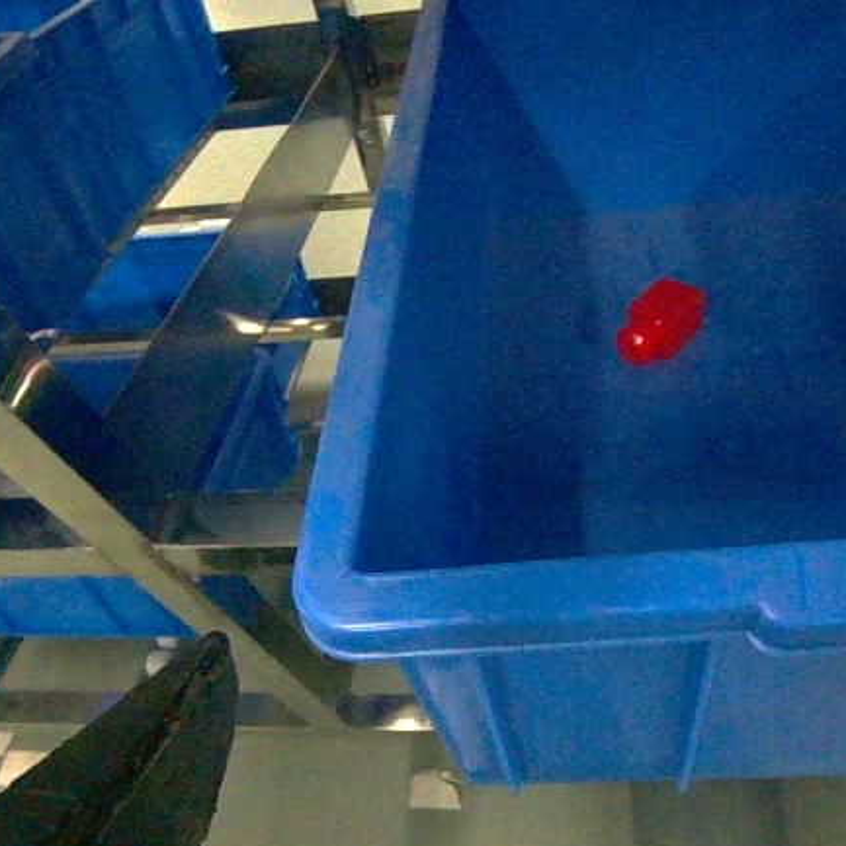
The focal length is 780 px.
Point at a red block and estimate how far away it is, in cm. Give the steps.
Pixel: (657, 319)
Opposite edges: (625, 359), (697, 287)
Apparent size = sqrt((697 - 625)^2 + (359 - 287)^2) = 102 px
Real size ≈ 6.6 cm
Distance from the camera = focal length * real size / apparent size = 780 * 6.6 / 102 = 50.5 cm
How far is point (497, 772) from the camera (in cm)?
32.7
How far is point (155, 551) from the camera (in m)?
0.46
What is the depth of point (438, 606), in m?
0.20
